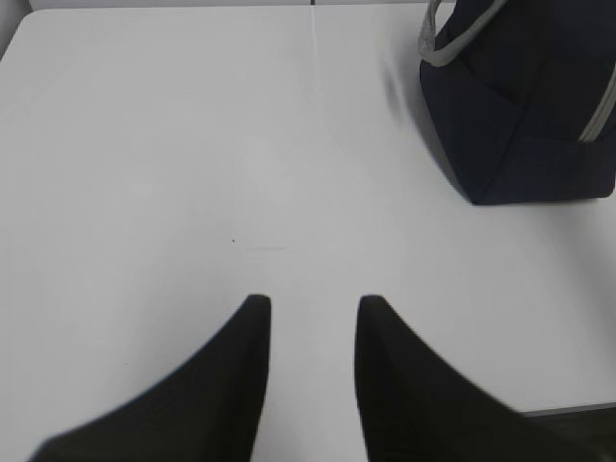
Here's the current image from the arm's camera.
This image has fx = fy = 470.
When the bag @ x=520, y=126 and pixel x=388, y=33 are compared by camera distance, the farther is pixel x=388, y=33.
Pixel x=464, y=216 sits forty-four centimetres from the camera.
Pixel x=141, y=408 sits seven centimetres from the camera.
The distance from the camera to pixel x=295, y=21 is sixty-four centimetres.
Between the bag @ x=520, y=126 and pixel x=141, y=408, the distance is thirty-seven centimetres.
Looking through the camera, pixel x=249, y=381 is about nine centimetres away.
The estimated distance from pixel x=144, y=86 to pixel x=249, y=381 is fifty-two centimetres.
